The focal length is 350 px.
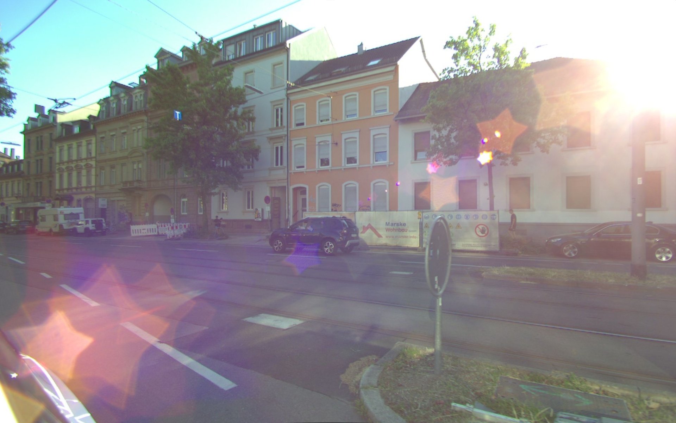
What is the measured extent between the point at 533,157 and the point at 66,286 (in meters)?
21.5

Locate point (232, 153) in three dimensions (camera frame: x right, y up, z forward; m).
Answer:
(-6.84, 3.77, 23.95)

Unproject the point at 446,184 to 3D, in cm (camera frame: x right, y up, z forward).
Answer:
(717, 156, 2218)

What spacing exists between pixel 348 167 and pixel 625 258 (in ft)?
53.9

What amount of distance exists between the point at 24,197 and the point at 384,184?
58805 mm

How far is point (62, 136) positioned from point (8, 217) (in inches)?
808

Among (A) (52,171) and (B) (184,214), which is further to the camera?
(A) (52,171)

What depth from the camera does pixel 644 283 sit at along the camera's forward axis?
7.45 meters

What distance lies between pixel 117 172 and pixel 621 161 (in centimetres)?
4618

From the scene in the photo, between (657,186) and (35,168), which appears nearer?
(657,186)

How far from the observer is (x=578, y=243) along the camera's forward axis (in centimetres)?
1439

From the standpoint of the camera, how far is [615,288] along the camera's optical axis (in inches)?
294

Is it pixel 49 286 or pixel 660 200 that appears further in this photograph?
pixel 660 200

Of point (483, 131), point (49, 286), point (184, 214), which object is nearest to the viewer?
point (49, 286)

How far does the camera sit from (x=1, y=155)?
77.4 meters

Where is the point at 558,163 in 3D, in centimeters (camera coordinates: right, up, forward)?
(1232, 248, 1919)

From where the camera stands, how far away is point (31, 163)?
52874 millimetres

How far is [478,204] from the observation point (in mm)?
21242

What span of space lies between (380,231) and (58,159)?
5134 cm

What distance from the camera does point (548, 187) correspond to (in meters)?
19.4

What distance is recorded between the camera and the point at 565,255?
14.2 meters

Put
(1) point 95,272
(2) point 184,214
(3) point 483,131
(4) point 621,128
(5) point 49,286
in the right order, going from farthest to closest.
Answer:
(2) point 184,214 → (4) point 621,128 → (3) point 483,131 → (1) point 95,272 → (5) point 49,286

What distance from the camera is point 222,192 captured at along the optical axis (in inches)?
1283
